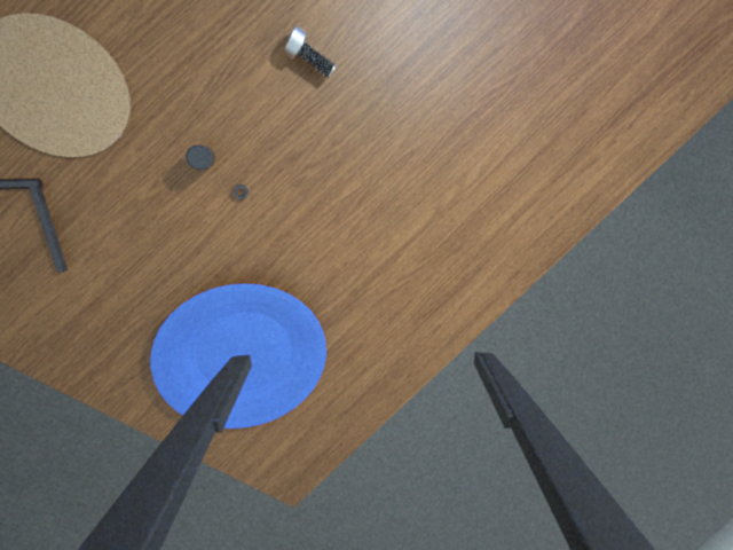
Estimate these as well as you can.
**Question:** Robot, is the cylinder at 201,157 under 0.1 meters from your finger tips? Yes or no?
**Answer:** No.

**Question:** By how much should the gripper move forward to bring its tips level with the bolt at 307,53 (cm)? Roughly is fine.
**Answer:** 27 centimeters.

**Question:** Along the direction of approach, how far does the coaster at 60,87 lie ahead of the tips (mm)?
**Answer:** 229 millimeters.

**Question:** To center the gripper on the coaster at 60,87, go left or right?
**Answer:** Left.

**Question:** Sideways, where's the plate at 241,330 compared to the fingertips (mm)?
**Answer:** Left: 135 millimeters.

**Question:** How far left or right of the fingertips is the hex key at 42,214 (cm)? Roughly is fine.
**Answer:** Left: 27 centimeters.

